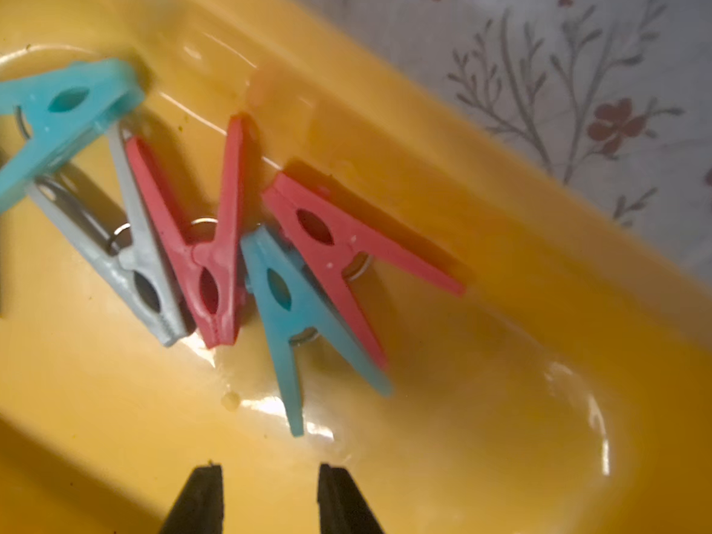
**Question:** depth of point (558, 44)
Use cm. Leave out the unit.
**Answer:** 11.4

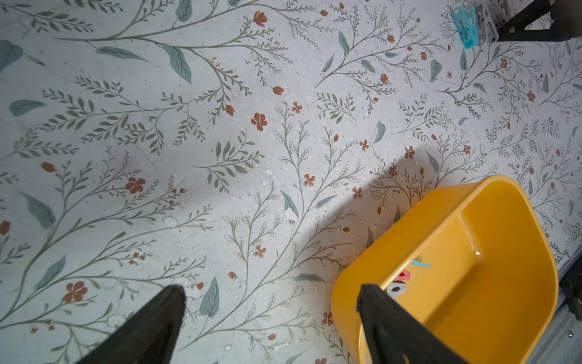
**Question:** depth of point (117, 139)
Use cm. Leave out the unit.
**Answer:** 18.4

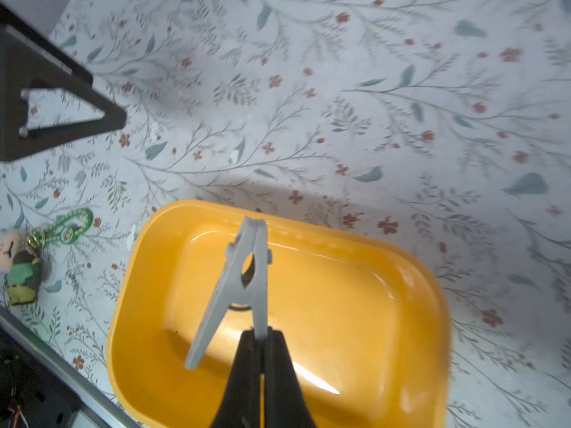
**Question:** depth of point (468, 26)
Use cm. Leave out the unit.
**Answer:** 27.2

